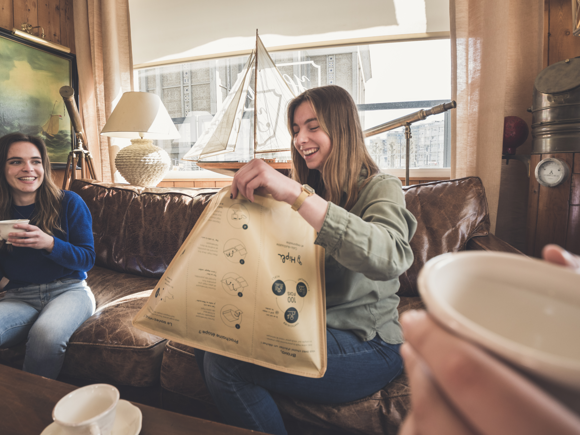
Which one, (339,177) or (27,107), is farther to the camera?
(27,107)

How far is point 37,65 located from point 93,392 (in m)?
3.15

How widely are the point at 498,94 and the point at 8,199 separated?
2487 millimetres

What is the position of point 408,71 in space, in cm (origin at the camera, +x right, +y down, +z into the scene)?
(85, -105, 241)

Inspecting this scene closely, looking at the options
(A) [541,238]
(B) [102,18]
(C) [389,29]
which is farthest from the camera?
(B) [102,18]

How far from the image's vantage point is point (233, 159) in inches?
104

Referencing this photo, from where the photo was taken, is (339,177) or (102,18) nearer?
(339,177)

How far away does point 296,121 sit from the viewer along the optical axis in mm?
1167

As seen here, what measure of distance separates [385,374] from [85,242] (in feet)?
4.55

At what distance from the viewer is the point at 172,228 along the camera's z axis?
1.83 meters

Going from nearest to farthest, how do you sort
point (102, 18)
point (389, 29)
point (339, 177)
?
point (339, 177) < point (389, 29) < point (102, 18)

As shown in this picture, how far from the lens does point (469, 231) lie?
1.52 meters

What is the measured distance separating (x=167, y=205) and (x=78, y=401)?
1.36 m

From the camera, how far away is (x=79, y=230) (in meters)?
1.54

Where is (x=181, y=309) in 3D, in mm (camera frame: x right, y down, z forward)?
(-255, 216, 787)

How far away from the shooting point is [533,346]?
0.21 m

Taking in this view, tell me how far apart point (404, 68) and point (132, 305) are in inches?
91.0

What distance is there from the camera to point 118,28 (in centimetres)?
283

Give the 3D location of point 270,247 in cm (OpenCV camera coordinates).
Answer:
(-5, 7, 76)

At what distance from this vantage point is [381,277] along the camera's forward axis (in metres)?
0.76

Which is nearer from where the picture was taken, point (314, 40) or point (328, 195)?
point (328, 195)

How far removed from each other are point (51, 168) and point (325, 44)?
2.17 m

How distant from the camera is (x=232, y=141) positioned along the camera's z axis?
2521mm
